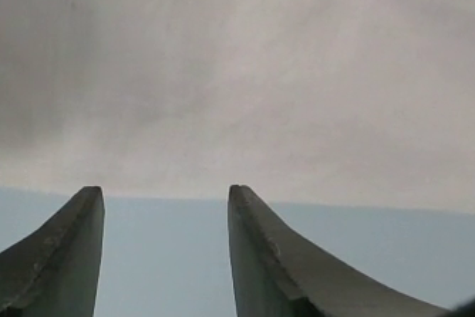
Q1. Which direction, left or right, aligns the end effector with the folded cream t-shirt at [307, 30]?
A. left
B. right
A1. B

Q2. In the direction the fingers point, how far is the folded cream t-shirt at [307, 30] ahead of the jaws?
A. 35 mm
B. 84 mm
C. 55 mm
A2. C

